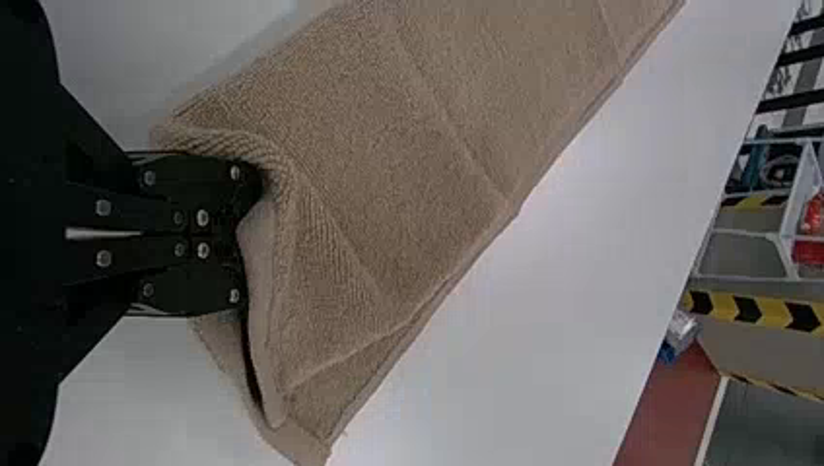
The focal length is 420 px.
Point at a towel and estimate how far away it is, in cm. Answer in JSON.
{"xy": [405, 119], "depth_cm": 24.3}
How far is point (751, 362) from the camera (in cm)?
219.8
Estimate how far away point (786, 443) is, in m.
3.29
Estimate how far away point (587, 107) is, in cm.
34.3
